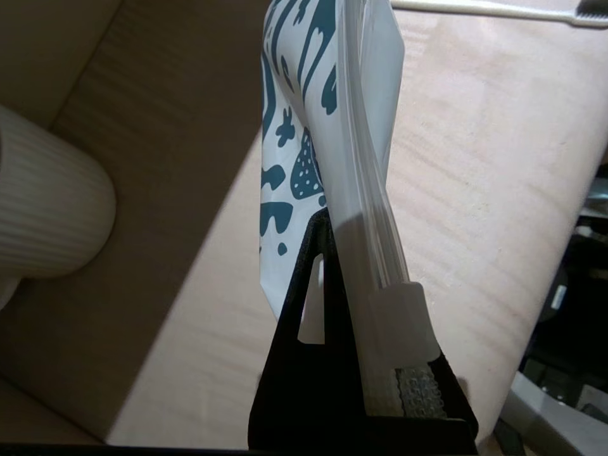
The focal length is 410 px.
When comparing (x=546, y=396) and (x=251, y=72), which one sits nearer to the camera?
(x=251, y=72)

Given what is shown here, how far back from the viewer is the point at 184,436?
241 mm

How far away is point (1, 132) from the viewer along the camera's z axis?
19.2 cm

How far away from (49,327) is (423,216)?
0.248 metres

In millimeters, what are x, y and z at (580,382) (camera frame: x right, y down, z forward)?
(467, 261, 688)

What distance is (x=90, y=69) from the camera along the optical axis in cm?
30.6

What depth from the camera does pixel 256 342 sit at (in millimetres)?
247

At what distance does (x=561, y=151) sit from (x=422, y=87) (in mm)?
93

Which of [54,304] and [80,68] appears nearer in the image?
[54,304]

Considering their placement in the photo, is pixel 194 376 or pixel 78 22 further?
pixel 78 22

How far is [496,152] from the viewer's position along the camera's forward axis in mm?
253

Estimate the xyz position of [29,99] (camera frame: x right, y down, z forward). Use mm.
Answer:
(-187, -88, 281)

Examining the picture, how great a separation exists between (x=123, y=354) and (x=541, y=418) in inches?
26.66

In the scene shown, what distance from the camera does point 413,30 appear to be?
0.905 feet

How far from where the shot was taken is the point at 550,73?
25.8cm

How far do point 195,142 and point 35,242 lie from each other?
11.4 centimetres

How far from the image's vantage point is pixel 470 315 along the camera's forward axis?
23.6 cm
